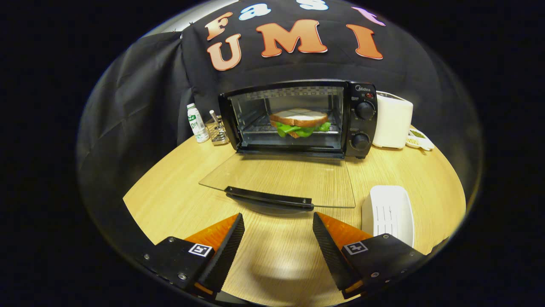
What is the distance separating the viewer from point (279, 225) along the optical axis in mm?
196

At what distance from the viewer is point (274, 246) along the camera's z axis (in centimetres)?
16.6

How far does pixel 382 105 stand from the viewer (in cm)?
22.7

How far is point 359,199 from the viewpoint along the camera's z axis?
203 millimetres

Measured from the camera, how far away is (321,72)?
0.510 m

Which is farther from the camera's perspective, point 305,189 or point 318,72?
point 318,72

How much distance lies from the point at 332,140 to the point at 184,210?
0.371 metres

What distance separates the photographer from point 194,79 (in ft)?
2.280

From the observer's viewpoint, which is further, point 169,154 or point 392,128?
point 169,154

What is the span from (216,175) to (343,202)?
0.277 metres

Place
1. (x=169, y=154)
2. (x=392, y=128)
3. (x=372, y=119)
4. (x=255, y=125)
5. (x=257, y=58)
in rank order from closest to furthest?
(x=372, y=119), (x=392, y=128), (x=255, y=125), (x=169, y=154), (x=257, y=58)

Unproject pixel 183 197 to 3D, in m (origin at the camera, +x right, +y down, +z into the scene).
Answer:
(-0.224, 0.106, 0.270)

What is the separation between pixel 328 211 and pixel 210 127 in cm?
43.2

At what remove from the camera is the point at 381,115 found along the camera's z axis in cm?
24.3

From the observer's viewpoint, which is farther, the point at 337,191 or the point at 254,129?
the point at 254,129

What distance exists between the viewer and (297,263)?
0.136 metres

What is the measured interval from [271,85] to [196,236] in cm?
27.3

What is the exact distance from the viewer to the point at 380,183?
0.213m

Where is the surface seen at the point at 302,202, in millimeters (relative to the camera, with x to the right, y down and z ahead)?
(35, 67, 177)

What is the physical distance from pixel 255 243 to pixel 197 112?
497mm

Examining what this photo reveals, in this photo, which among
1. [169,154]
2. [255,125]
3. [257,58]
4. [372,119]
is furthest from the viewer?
[257,58]

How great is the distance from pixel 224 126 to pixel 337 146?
25.4 cm

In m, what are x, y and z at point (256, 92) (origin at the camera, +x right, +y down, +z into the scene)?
(-0.040, -0.152, 0.248)
